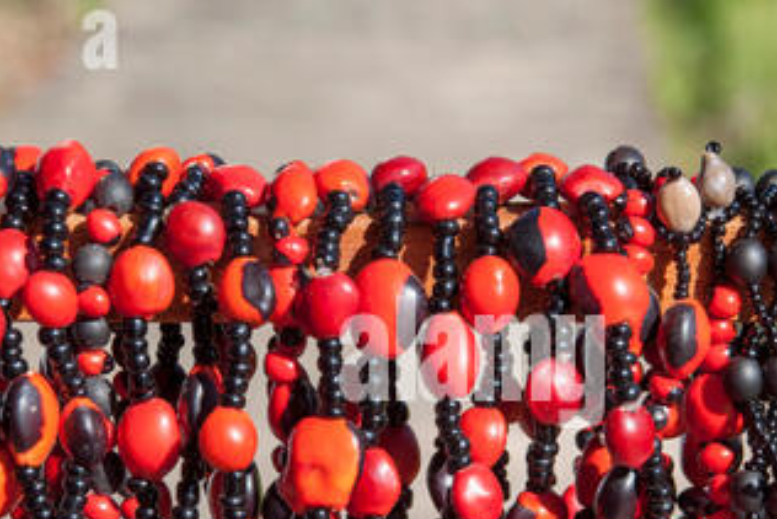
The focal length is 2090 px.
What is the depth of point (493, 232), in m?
0.269
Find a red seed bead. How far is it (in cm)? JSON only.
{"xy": [389, 308], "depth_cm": 26.5}
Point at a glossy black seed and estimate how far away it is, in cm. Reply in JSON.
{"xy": [618, 500], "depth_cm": 27.5}
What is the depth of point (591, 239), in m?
0.273
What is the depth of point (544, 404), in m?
0.271
